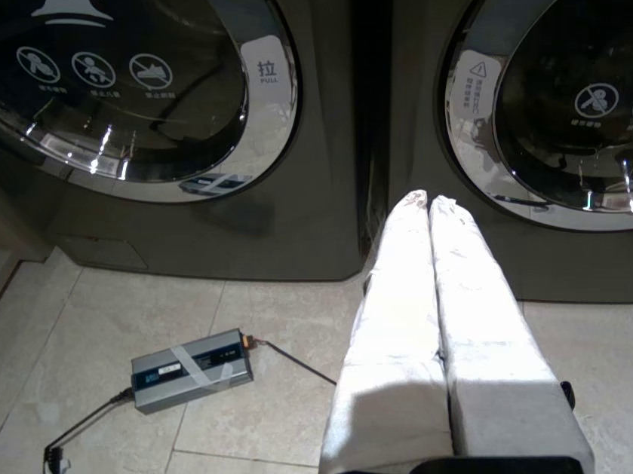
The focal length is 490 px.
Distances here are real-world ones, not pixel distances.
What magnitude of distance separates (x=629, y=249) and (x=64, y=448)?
1.10m

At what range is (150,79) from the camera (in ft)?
2.29

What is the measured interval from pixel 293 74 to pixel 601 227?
0.55 meters

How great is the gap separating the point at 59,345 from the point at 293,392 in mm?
510

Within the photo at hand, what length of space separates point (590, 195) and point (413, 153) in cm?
29.0

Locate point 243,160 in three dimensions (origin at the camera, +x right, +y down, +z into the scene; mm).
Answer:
(-110, -118, 787)

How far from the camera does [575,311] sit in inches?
39.73

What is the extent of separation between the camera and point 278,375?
1.01m

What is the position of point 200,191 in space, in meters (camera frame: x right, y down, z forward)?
(-0.187, -0.076, 0.848)

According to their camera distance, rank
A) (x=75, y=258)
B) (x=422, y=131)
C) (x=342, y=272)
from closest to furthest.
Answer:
(x=422, y=131)
(x=342, y=272)
(x=75, y=258)

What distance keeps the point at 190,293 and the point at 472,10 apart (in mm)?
849

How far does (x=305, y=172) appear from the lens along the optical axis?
2.667 feet

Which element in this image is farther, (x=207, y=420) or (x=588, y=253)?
(x=207, y=420)

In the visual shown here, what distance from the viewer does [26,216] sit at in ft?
3.43

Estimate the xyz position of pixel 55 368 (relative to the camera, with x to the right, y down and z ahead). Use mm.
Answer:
(-527, 269, 1082)

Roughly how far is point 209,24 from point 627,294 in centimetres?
92.2

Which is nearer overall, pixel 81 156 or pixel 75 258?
pixel 81 156

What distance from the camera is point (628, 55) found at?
0.54 meters

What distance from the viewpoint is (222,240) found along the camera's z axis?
3.279 ft

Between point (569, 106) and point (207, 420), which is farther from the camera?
point (207, 420)

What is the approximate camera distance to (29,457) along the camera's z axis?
981mm

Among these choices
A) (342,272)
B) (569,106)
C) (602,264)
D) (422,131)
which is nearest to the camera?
(569,106)

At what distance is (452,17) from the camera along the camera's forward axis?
21.14 inches
